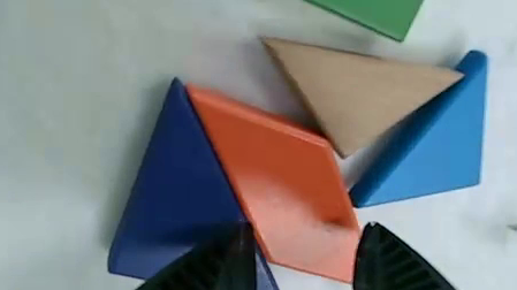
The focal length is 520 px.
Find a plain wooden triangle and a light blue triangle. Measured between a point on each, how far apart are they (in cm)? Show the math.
Plain wooden triangle: pixel (364, 91), depth ≈ 11.9 cm
Light blue triangle: pixel (433, 149), depth ≈ 13.1 cm
Difference in the image plane ≈ 2.3 cm
Depth difference = 13.1 - 11.9 = 1.2 cm
Total distance = sqrt(difference in the image plane^2 + depth difference^2) = sqrt(2.3^2 + 1.2^2) = 2.6 cm
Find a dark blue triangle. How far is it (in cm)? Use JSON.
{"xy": [180, 201], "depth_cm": 12.2}
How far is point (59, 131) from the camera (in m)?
0.120
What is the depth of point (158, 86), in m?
0.122
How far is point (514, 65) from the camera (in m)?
0.141
